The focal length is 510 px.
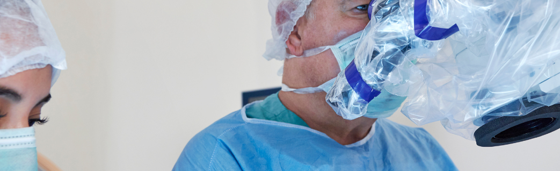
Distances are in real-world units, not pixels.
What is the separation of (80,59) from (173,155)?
1.95 ft

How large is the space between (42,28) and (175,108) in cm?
172

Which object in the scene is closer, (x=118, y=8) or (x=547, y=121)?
(x=547, y=121)

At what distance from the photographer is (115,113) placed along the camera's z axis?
8.53 ft

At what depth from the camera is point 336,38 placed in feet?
3.64

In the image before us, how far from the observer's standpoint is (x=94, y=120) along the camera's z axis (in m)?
2.54

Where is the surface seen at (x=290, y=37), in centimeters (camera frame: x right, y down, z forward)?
(3, -11, 123)

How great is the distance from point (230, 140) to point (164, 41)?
1.62 metres

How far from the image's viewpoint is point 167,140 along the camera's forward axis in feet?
8.47

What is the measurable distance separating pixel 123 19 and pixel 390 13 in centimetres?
212

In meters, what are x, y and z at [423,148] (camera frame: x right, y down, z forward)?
(0.38, 0.17, 1.32)

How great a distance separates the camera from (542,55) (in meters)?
0.50

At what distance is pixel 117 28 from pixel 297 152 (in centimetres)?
179

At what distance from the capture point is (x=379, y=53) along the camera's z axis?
76cm

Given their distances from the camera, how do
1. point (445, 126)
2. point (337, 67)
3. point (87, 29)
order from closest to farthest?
point (445, 126) < point (337, 67) < point (87, 29)

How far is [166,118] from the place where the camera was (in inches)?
102

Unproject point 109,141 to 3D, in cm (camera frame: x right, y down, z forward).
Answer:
(-79, 26, 259)

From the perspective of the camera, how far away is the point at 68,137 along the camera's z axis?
2.43 m

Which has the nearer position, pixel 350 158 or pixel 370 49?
pixel 370 49

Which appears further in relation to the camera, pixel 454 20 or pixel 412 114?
pixel 412 114

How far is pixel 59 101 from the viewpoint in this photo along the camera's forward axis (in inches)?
93.7

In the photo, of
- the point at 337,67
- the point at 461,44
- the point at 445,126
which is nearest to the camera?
the point at 461,44

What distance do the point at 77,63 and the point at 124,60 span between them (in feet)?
0.71
